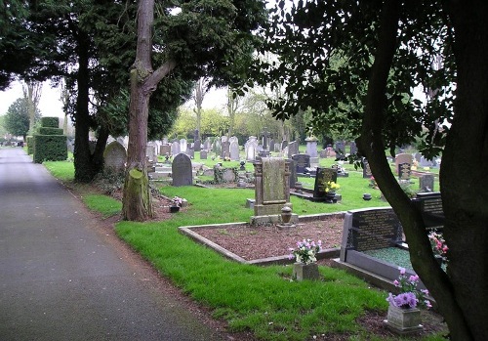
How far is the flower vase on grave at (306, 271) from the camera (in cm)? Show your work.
Edges: (293, 272), (319, 272)
True size ≈ 38.6 cm
Size in the image = 319 − 293 = 26 px
Focal length ≈ 420 px
Distance = focal length × true size / size in the image = 420 × 38.6 / 26 = 623.5 cm
